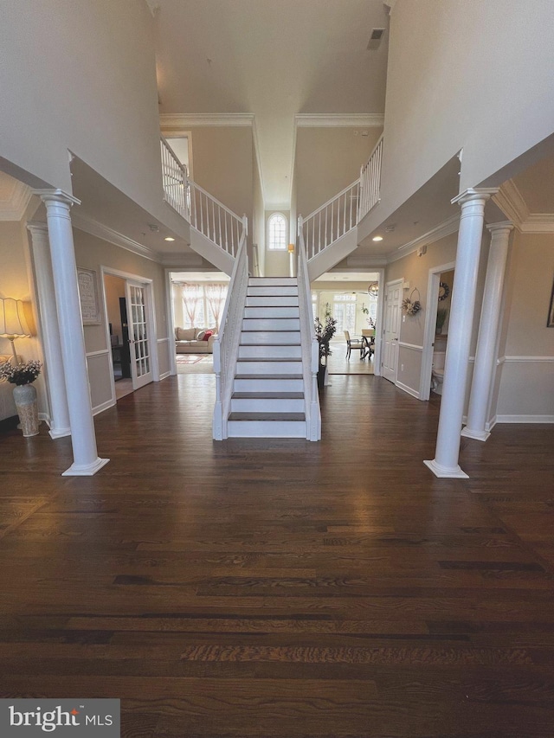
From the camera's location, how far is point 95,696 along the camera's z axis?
3.57ft

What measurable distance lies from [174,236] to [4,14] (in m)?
2.93

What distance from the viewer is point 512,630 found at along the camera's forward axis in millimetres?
1324

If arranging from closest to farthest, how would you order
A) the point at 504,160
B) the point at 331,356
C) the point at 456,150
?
the point at 504,160 < the point at 456,150 < the point at 331,356

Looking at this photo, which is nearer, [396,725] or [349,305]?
[396,725]

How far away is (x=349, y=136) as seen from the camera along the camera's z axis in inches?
239

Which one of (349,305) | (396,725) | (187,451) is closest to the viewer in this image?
(396,725)

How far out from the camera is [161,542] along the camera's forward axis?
1.84m

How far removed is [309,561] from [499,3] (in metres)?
3.62

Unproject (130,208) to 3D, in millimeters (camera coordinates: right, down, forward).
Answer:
(-1732, -1890, 3477)

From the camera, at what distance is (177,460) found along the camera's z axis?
286 centimetres

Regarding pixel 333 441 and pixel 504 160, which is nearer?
pixel 504 160

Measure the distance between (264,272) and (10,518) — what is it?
865cm

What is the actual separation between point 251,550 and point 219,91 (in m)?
6.96

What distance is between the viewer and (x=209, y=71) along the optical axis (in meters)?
4.77

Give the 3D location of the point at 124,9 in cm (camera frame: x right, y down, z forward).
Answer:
(-154, -361, 296)

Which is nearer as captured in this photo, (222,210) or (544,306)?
(544,306)

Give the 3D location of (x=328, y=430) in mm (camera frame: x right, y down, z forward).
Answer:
(627, 749, 3588)

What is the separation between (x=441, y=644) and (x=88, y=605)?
1632 mm

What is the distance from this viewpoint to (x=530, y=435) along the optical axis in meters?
3.44

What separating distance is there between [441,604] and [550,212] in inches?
158

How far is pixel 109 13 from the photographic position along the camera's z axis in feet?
9.02

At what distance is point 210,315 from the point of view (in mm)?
12141
